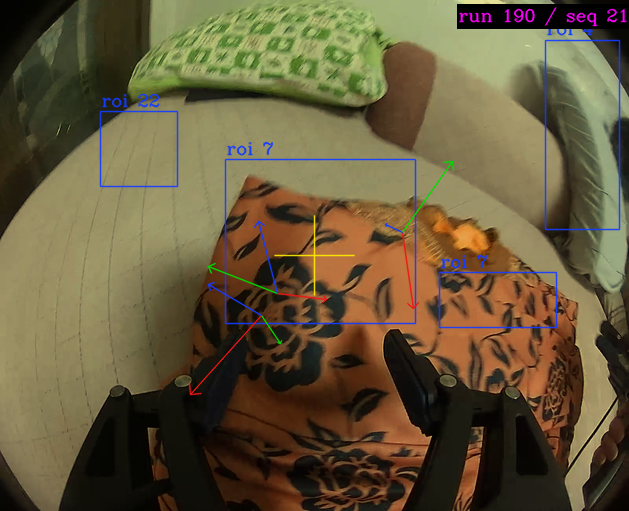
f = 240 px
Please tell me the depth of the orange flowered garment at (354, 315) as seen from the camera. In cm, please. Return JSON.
{"estimate_cm": 15.2}
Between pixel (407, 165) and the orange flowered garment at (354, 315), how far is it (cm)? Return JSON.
{"estimate_cm": 33.3}
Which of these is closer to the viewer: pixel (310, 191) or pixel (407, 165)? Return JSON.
{"estimate": "pixel (310, 191)"}
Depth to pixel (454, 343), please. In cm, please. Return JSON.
{"estimate_cm": 16.4}
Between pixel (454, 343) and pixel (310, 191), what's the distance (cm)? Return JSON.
{"estimate_cm": 21.3}
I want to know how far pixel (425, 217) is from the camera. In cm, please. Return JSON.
{"estimate_cm": 24.4}
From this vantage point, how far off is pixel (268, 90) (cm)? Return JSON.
{"estimate_cm": 31.4}
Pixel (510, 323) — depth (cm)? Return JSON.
{"estimate_cm": 18.5}
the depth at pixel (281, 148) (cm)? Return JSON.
{"estimate_cm": 29.6}
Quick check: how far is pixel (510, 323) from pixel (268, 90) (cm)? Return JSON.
{"estimate_cm": 46.5}
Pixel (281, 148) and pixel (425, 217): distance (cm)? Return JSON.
{"estimate_cm": 20.5}
